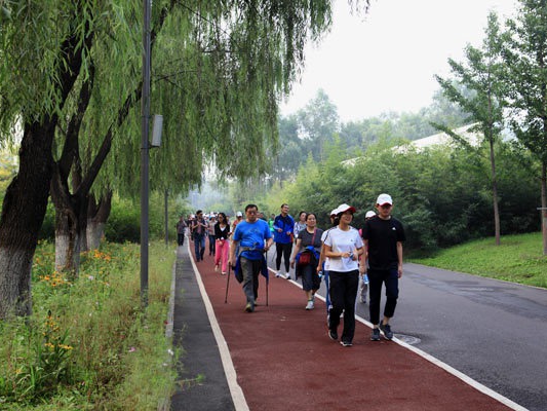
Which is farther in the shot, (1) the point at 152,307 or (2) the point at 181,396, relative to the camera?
(1) the point at 152,307

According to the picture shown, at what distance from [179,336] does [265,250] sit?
8.73ft

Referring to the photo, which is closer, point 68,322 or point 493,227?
point 68,322

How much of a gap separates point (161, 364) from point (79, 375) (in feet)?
2.52

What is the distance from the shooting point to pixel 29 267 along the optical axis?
24.7 feet

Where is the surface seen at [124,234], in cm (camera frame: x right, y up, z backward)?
(-827, -162, -3060)

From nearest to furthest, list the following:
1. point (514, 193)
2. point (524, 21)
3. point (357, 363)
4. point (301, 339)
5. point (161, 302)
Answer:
point (357, 363) → point (301, 339) → point (161, 302) → point (524, 21) → point (514, 193)

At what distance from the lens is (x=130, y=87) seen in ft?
27.4

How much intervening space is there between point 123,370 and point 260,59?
6.90 m

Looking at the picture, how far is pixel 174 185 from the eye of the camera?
19144 mm

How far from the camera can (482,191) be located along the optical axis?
26.4 meters

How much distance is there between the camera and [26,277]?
24.7 ft

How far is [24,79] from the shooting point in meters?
5.52

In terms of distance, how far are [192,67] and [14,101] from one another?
19.4ft

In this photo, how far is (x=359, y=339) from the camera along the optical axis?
7905mm

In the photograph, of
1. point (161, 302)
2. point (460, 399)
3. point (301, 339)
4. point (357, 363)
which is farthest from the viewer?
point (161, 302)

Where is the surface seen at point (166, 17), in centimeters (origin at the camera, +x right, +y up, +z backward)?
(-201, 353, -1039)

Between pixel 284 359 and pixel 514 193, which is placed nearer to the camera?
pixel 284 359

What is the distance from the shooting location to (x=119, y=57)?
6.13 meters

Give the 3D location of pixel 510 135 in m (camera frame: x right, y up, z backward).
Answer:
(10.13, 3.01, -23.70)

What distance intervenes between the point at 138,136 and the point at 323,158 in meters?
33.0

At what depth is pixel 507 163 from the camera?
24087 millimetres

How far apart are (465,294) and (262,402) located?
29.9 feet
